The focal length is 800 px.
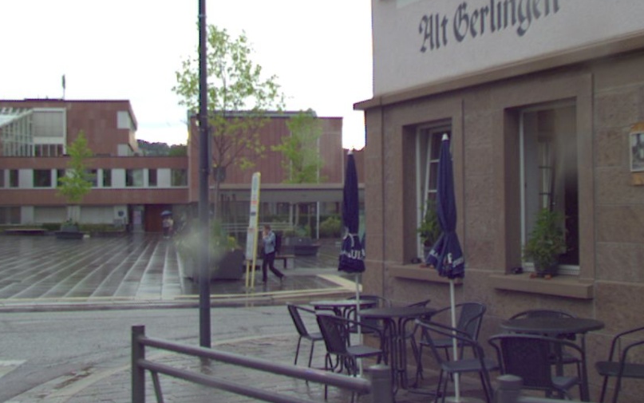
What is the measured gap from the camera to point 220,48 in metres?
23.2

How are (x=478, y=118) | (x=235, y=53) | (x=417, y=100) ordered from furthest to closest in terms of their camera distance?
(x=235, y=53)
(x=417, y=100)
(x=478, y=118)

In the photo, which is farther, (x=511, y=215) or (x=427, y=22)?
(x=427, y=22)

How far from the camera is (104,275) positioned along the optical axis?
70532mm

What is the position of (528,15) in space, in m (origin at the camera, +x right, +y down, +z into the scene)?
(1.79, -1.58, 7.05)

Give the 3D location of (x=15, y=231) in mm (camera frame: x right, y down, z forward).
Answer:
(-27339, 2565, 69498)

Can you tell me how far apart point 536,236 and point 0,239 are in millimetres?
66080

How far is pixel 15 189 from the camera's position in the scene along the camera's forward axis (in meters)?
68.9

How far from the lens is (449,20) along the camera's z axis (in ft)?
26.4

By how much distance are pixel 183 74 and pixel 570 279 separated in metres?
17.5

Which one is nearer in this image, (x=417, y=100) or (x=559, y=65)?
(x=559, y=65)

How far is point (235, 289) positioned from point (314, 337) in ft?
35.0

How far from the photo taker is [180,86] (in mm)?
22029

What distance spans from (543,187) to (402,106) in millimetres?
1940

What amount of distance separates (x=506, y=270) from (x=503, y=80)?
1645mm

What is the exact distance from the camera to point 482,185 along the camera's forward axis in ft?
24.6

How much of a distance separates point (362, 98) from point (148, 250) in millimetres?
67336

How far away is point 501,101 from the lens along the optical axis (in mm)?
7287

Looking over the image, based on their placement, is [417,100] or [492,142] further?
[417,100]

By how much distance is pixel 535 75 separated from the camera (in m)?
6.87

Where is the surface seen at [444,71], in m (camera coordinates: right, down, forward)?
(1.21, -1.26, 8.01)

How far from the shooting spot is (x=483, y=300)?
7.45 metres

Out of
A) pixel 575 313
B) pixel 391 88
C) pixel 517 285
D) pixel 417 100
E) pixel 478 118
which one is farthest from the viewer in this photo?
pixel 391 88
